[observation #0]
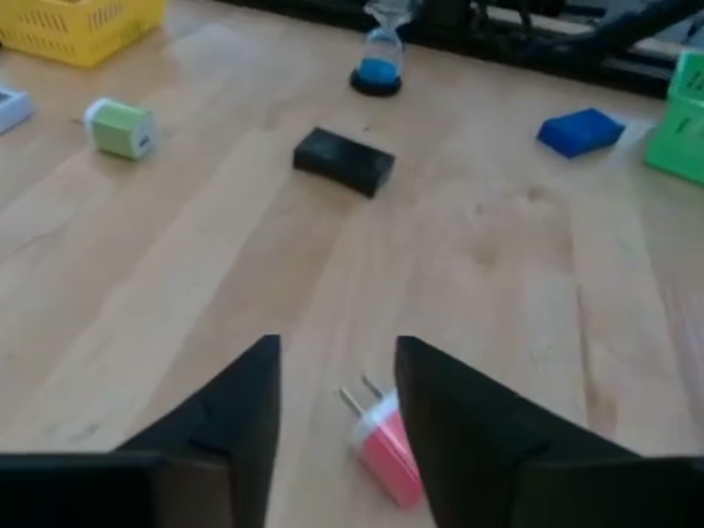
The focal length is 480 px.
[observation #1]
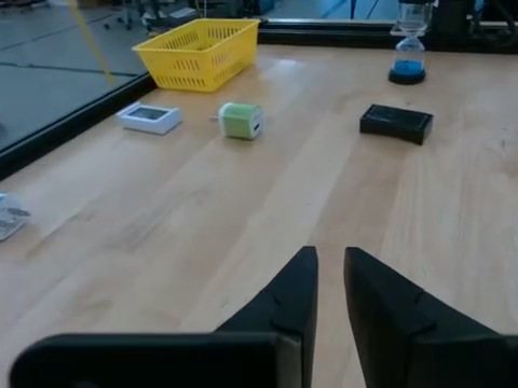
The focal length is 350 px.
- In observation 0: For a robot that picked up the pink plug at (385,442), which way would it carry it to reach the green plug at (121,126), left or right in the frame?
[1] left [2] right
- 1
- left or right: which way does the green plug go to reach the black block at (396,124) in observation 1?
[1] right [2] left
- 1
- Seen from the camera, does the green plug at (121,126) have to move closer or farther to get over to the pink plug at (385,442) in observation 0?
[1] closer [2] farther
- 1
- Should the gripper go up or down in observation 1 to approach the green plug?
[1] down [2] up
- 2
